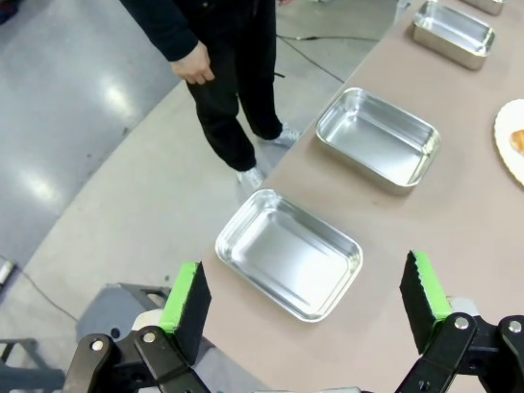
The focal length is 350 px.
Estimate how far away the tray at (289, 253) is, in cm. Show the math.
Actual size ≈ 12.9 cm
Edge pixels: (262, 290), (315, 217)
Size in the image = sqrt((315 - 262)^2 + (290 - 217)^2) = 90 px
Depth = focal length * actual size / size in the image = 350 * 12.9 / 90 = 50.2 cm
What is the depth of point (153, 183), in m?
1.632
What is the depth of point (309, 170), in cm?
57.4
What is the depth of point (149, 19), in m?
0.631
